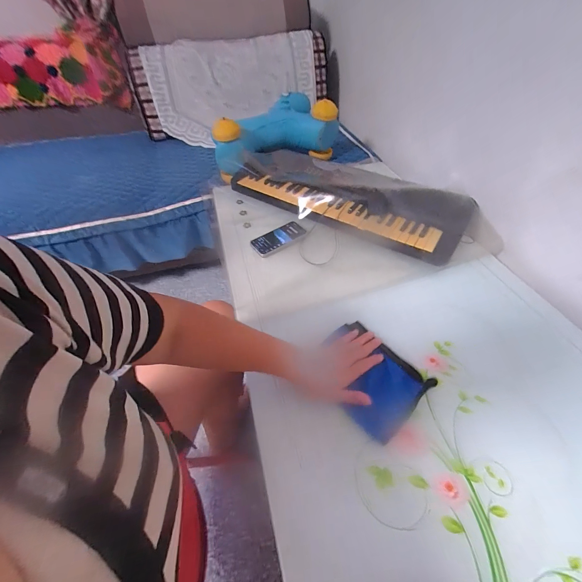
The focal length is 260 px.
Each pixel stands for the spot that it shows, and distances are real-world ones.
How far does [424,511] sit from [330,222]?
679 millimetres

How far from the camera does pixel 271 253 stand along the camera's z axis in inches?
29.33

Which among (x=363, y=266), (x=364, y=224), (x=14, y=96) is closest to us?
(x=363, y=266)

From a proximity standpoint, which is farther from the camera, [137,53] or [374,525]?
[137,53]

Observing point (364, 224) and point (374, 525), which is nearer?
point (374, 525)

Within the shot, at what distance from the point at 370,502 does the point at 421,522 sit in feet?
0.229

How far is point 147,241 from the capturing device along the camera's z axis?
1086 mm

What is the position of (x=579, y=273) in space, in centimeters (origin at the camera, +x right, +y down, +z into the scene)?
(70.9, -4.3, 65.0)

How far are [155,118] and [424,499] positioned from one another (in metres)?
1.649

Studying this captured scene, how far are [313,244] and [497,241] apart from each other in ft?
1.593

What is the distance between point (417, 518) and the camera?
0.377 meters

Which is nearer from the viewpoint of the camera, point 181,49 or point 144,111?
point 181,49

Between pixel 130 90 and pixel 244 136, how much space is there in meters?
0.642

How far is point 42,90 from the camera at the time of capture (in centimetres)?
117.7

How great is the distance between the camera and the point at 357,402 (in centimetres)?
44.9

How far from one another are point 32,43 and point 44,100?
20.2 centimetres

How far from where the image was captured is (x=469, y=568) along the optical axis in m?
0.336

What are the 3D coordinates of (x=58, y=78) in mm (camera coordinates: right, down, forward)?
(-996, -910, 1135)

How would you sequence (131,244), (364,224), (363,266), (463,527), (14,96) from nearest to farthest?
(463,527)
(363,266)
(364,224)
(131,244)
(14,96)

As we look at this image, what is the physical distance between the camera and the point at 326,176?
88.2 centimetres

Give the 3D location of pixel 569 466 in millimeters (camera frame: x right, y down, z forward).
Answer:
(456, 287, 433)

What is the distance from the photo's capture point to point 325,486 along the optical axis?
419 millimetres

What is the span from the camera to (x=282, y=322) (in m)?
0.614
